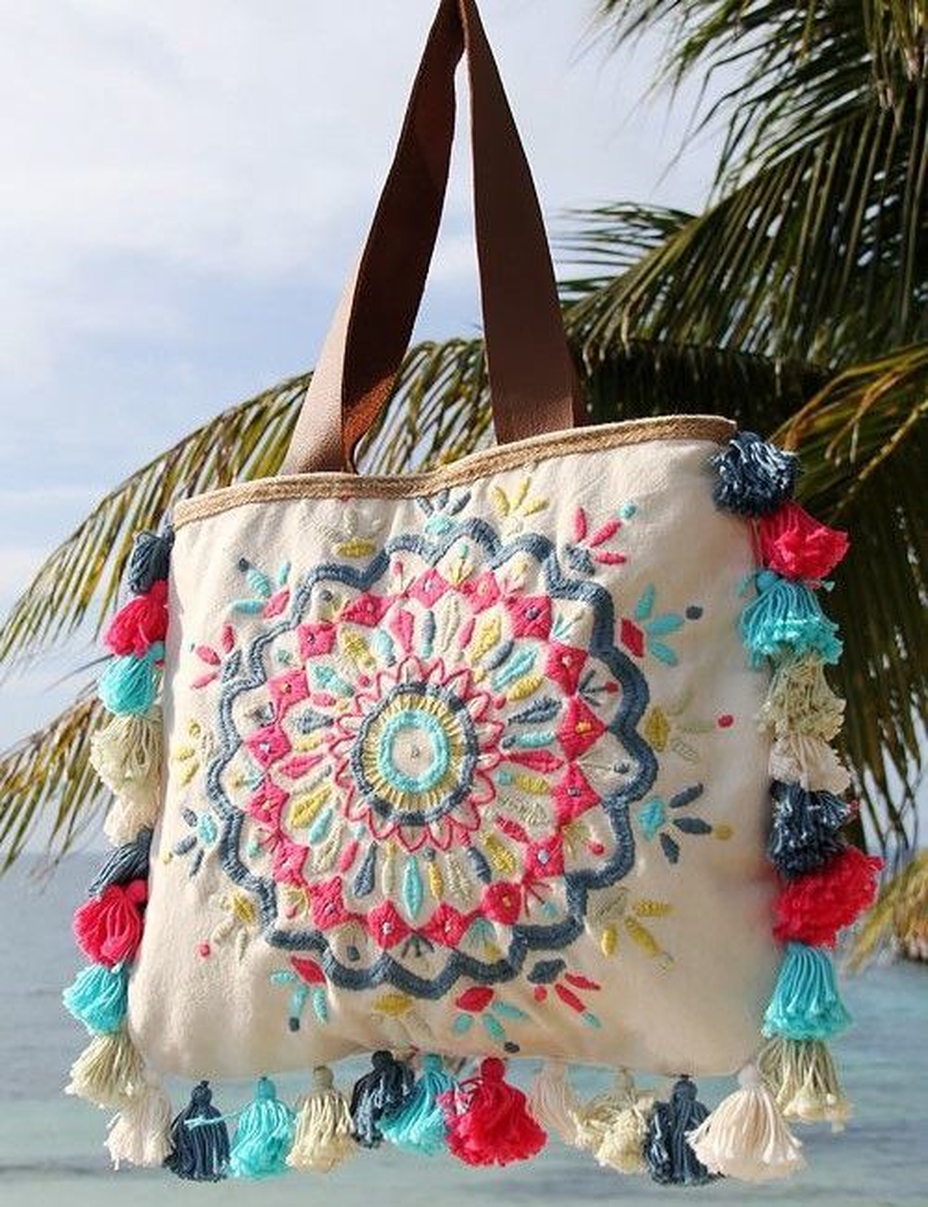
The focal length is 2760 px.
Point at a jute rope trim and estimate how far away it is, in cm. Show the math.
Pixel: (457, 470)
Opposite edges: (173, 515), (730, 420)
Size in pixels = √((730 − 173)² + (515 − 420)²) = 565 px
True size ≈ 35.2 cm
Distance = focal length × true size / size in pixels = 2760 × 35.2 / 565 = 172.0 cm
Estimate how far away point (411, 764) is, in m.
1.69
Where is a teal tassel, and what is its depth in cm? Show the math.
Pixel: (422, 1113)
Opposite edges: (407, 1152), (440, 1057)
Size in pixels = √((440 − 407)² + (1152 − 1057)²) = 101 px
True size ≈ 6.2 cm
Distance = focal length × true size / size in pixels = 2760 × 6.2 / 101 = 169.4 cm
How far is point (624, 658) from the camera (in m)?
1.65
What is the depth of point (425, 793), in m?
1.68
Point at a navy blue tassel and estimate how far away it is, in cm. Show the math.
Pixel: (674, 1139)
Opposite edges: (674, 1185), (682, 1077)
Size in pixels = √((682 − 674)² + (1185 − 1077)²) = 108 px
True size ≈ 6.4 cm
Distance = focal length × true size / size in pixels = 2760 × 6.4 / 108 = 163.6 cm
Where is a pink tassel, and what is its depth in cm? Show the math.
Pixel: (490, 1118)
Opposite edges: (464, 1081), (518, 1159)
Size in pixels = √((518 − 464)² + (1159 − 1081)²) = 95 px
True size ≈ 5.8 cm
Distance = focal length × true size / size in pixels = 2760 × 5.8 / 95 = 168.5 cm
